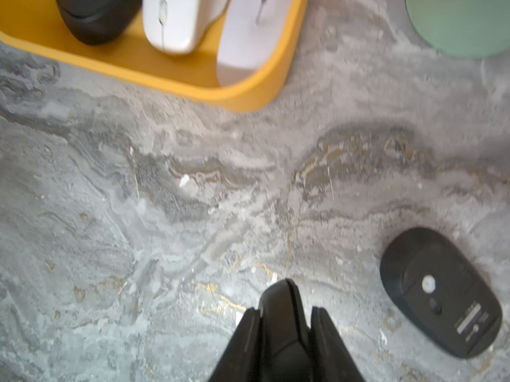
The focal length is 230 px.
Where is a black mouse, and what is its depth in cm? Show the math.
Location: (433, 284)
Opposite edges: (410, 320), (472, 266)
Size in the image = sqrt((472 - 410)^2 + (320 - 266)^2) = 82 px
Real size: about 5.8 cm
Depth = focal length * real size / size in the image = 230 * 5.8 / 82 = 16.3 cm
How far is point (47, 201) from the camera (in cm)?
23.7
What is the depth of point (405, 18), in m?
0.190
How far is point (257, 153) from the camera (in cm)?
20.6
